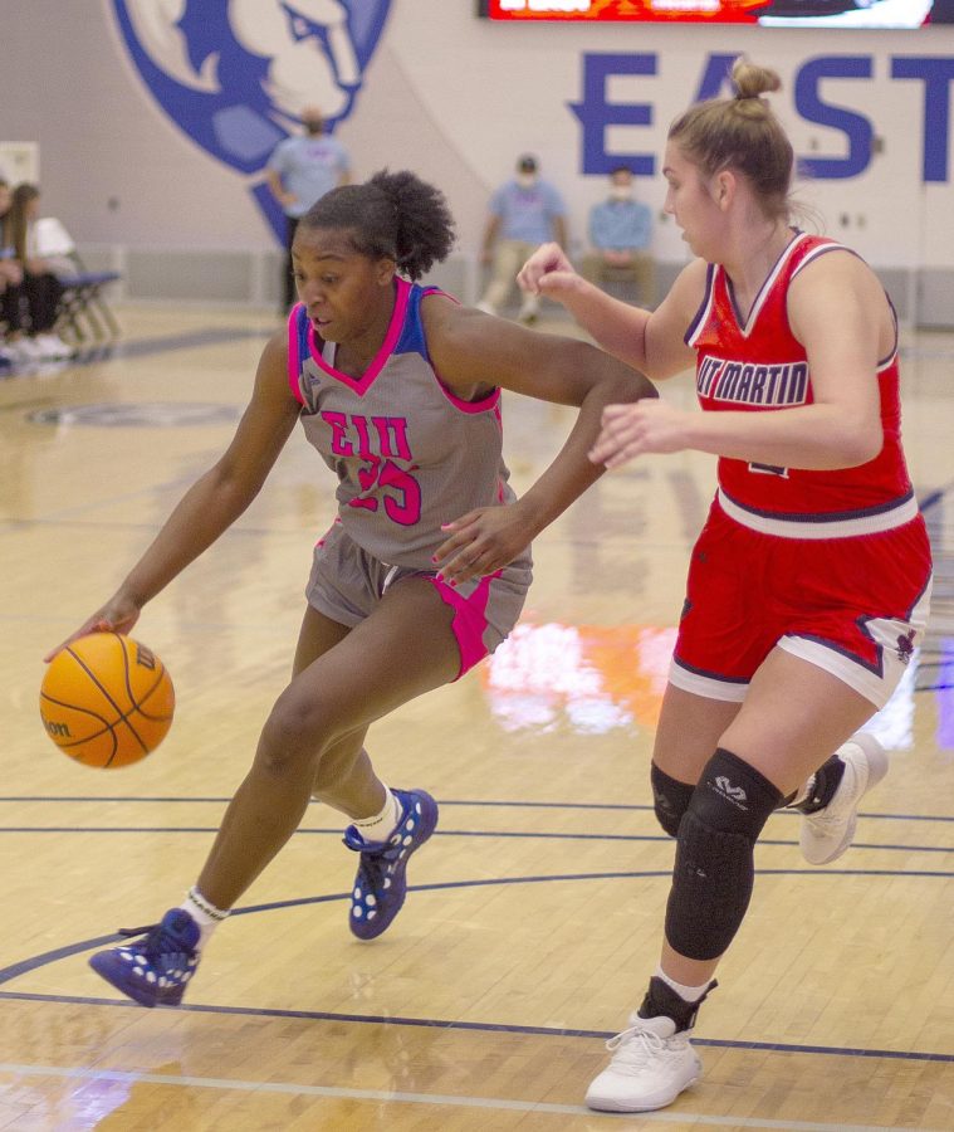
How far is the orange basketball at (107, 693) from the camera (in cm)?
364.5
